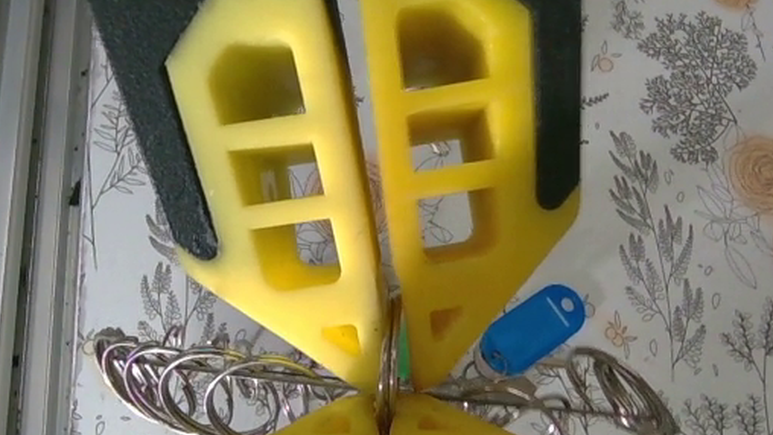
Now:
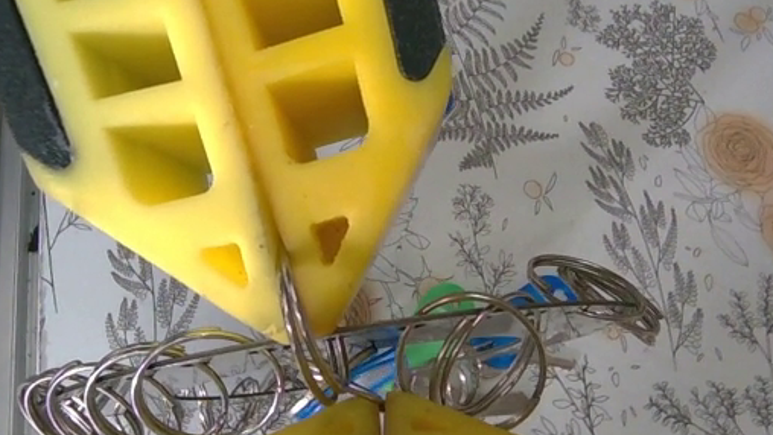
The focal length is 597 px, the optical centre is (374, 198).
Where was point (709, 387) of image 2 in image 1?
[702, 400]
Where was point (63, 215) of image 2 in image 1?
[105, 177]
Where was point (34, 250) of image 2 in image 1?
[75, 204]
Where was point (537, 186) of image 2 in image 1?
hidden
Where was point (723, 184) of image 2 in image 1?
[744, 206]
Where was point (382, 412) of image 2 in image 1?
on the gripper
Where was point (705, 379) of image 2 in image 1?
[699, 392]
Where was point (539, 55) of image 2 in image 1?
hidden
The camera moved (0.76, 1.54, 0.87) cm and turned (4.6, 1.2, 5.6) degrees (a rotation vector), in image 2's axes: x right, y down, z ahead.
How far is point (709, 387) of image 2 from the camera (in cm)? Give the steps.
In image 1: (702, 400)
Lens distortion: small
Corrected for the turn = (702, 400) rotated by (-4.6, -1.2, -5.6) degrees = (716, 419)
Disparity in y = 419 − 387 = 32 px
Pixels from centre = 419 − 198 = 221 px
Depth = (focal length × move down − pixels from centre × move ahead) / disparity = (597 × 1.54 − 221 × 0.87) / 32 = (919.38 − 192.27) / 32 = 727.11 / 32 = 22.7 cm
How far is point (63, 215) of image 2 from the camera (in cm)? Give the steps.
In image 1: (105, 177)
Lens distortion: small
Corrected for the turn = (105, 177) rotated by (-4.6, -1.2, -5.6) degrees = (91, 252)
Disparity in y = 252 − 215 = 37 px
Pixels from centre = 252 − 198 = 54 px
Depth = (focal length × move down − pixels from centre × move ahead) / disparity = (597 × 1.54 − 54 × 0.87) / 37 = (919.38 − 46.98) / 37 = 872.4 / 37 = 23.6 cm
